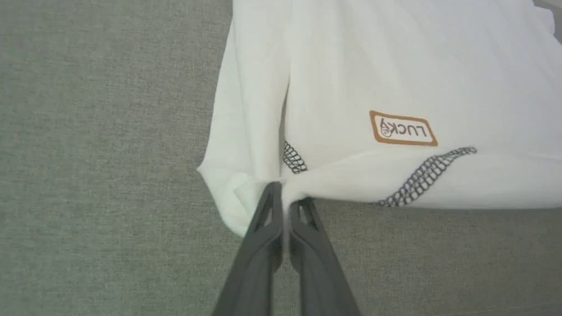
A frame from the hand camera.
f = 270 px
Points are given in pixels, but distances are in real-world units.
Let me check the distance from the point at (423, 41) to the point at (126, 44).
approx. 22.4 cm
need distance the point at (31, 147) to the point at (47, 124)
approx. 1.4 cm
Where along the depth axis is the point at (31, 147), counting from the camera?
approx. 14.1 cm
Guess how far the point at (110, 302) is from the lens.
approx. 12.3 cm
